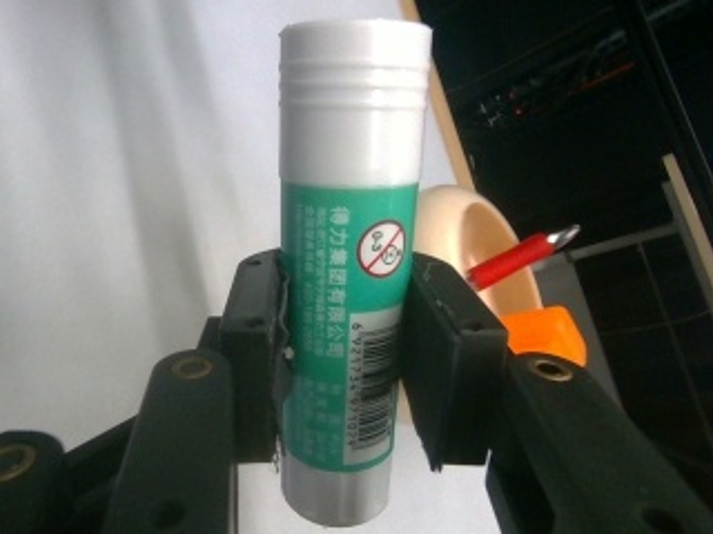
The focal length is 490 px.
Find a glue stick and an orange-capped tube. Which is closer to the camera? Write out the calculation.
Glue stick: pixel (355, 61), depth ≈ 7.5 cm
Orange-capped tube: pixel (542, 328), depth ≈ 18.9 cm
Compare the depths: 7.5 < 18.9
Closer: glue stick
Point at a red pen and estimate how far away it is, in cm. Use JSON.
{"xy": [542, 243], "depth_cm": 22.2}
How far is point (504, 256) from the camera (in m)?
0.224
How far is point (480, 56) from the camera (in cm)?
138.1
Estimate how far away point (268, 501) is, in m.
0.211
